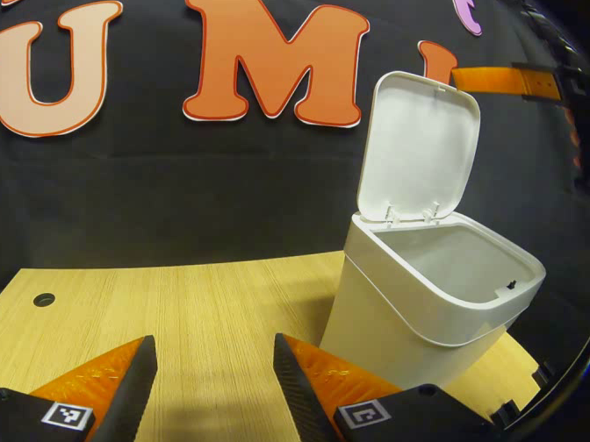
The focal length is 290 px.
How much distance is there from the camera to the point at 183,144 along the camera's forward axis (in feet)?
1.428

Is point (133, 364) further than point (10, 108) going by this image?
No

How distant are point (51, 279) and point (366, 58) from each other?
0.868m

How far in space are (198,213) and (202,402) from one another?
0.381 m

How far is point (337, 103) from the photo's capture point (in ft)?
1.663

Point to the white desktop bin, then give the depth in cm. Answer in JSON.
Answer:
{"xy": [422, 311], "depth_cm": 19.2}

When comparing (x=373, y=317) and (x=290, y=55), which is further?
(x=290, y=55)

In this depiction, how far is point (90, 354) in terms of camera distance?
1.021 ft

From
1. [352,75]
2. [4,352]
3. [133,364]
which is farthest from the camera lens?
[352,75]

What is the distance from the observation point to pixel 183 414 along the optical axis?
26.4 centimetres

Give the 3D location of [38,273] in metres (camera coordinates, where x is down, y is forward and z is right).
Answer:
(0.142, 0.424, -0.562)

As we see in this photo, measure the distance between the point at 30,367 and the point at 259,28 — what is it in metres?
0.759

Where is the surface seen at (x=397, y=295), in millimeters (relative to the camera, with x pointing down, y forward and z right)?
(70, 226, 92)

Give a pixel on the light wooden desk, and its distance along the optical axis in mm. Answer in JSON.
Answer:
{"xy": [177, 311], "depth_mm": 454}

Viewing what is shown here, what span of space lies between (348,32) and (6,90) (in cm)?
65.3

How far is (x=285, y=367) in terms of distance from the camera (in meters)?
0.120

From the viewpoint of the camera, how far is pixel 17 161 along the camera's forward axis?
303 mm

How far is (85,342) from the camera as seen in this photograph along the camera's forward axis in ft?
1.076

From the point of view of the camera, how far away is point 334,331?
358 millimetres
